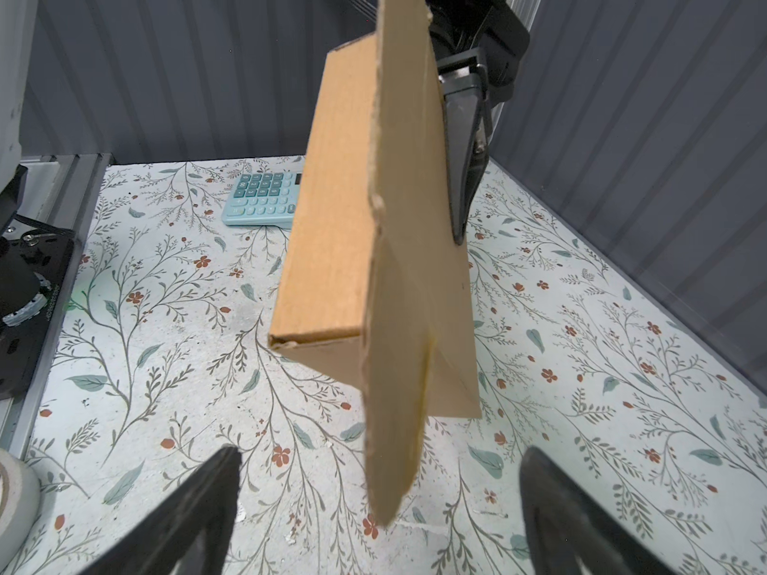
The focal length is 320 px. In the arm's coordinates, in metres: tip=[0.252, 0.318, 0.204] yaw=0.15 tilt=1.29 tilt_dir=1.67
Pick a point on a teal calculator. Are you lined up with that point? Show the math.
Teal calculator: pixel (264, 200)
Going straight down, the gripper lands at: (385, 466)
Error right in the picture ≈ -0.152 m
Error up in the picture ≈ 0.385 m
Picture right, in the arm's axes = (cos(yaw), sin(yaw)) = (cos(0.15), sin(0.15)) = (0.989, 0.149)
Picture up, in the arm's axes = (-sin(yaw), cos(yaw)) = (-0.149, 0.989)
Move = error right × picture right + error up × picture up = -0.152 × (0.989, 0.149) + 0.385 × (-0.149, 0.989) = (-0.208, 0.358) m
New position = tip + move = (0.252, 0.318) + (-0.208, 0.358) = (0.044, 0.676) m
Length of the move = √((-0.208)² + 0.358²) = 0.414 m
Lined up (within 0.02 m)? 0.414 ≥ 0.02, so no
